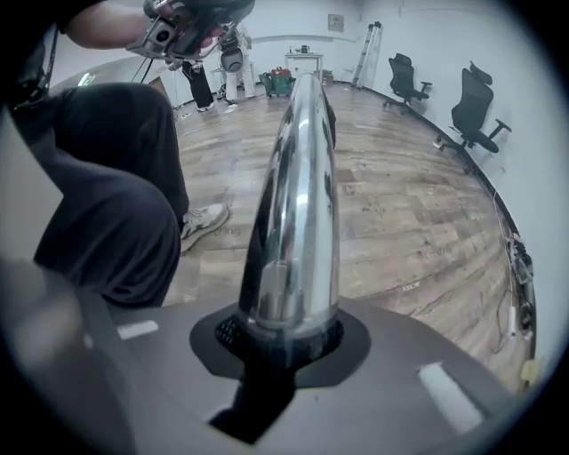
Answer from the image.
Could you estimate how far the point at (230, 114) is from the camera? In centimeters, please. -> 136.3 centimeters
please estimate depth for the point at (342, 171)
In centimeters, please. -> 65.9 centimeters
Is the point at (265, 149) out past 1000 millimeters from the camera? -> no
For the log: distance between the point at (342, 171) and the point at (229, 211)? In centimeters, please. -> 60.7 centimeters
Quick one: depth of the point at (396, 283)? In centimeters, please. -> 36.7 centimeters
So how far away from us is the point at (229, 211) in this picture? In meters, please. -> 0.582 meters
